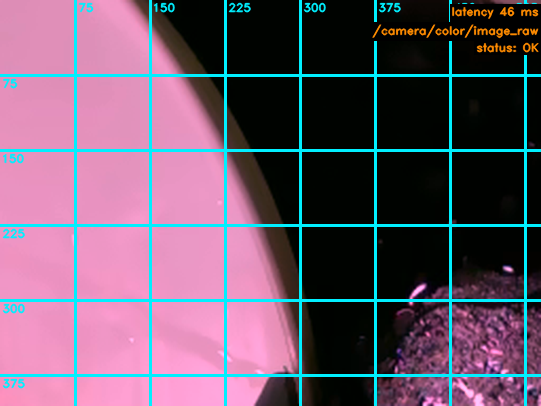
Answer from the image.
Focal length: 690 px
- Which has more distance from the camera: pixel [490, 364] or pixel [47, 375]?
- pixel [47, 375]
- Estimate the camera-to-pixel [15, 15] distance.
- 4.2 inches
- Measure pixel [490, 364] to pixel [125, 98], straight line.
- 2.7 inches
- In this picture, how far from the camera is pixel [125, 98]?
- 4.0 inches
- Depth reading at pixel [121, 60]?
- 4.0 inches
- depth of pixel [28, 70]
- 4.3 inches
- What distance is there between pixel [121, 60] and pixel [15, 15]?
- 0.8 inches
